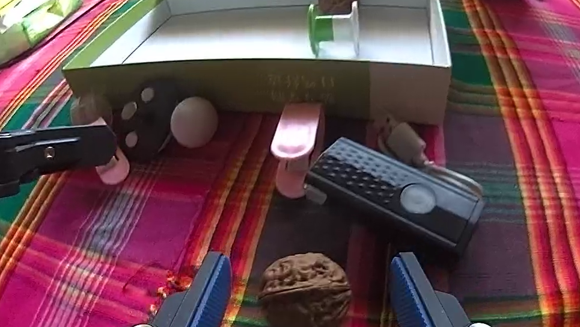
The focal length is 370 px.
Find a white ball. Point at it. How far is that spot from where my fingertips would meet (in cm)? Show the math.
Where the fingertips would meet: pixel (310, 268), depth ≈ 12.9 cm
White ball: pixel (194, 120), depth ≈ 17.5 cm
Forward = object depth − fingertip depth = 17.5 − 12.9 = 4.6 cm
Right of the fingertips ≈ -5.6 cm
Down from the fingertips ≈ -5.9 cm
Total distance = √(forward² + right² + down²) = √(4.6² + (-5.6)² + (-5.9)²) = 9.3 cm
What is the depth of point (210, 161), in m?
0.179
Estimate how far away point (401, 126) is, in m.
0.156
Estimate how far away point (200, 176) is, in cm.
17.3
